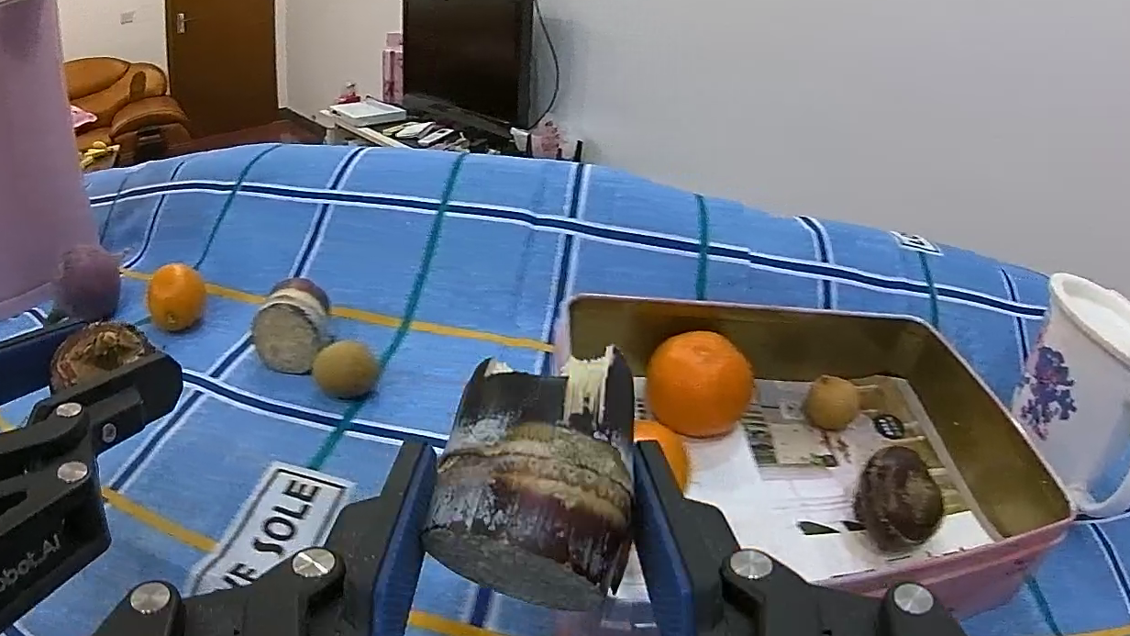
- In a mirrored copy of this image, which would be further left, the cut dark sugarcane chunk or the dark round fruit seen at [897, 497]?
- The dark round fruit
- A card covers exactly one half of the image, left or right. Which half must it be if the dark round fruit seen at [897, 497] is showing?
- Left
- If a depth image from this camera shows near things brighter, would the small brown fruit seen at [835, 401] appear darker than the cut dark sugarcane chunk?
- Yes
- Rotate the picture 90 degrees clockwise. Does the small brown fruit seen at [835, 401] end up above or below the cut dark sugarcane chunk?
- Below
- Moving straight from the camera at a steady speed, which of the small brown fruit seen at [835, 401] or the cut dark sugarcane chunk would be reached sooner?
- The cut dark sugarcane chunk
